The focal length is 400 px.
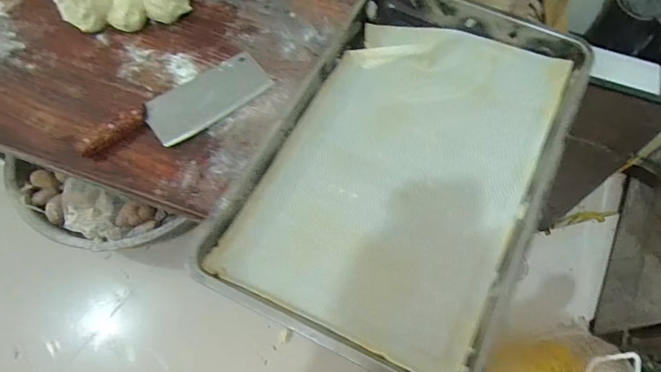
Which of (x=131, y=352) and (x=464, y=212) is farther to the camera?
(x=131, y=352)

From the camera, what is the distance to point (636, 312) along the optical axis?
0.896 meters

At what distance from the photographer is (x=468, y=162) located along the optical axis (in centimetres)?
56.2

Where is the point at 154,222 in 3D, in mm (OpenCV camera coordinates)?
(-487, 106, 1195)

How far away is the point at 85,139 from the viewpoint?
2.001 ft

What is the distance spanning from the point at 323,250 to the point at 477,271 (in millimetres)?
210

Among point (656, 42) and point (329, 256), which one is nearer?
point (329, 256)

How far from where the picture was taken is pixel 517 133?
22.21 inches

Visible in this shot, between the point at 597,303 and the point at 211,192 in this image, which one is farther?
the point at 597,303

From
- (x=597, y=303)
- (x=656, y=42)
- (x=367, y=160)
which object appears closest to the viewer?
(x=367, y=160)

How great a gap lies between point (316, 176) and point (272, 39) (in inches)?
10.75

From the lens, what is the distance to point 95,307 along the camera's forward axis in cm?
122.9

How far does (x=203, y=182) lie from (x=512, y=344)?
0.990 m

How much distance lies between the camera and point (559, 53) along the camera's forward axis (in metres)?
0.605

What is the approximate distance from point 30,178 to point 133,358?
566 millimetres

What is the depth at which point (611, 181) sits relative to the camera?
125.2 centimetres

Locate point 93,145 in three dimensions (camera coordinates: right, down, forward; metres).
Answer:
(-0.326, -0.056, 0.610)

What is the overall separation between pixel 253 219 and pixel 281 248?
0.055 m

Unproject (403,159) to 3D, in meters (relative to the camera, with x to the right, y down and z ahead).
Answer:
(0.110, -0.038, 0.577)

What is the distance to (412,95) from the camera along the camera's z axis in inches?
23.80

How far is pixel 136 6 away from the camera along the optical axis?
0.700 m

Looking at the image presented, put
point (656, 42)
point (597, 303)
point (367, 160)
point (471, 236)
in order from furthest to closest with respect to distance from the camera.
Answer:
point (597, 303) → point (656, 42) → point (367, 160) → point (471, 236)

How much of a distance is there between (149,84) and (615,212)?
1.369 meters
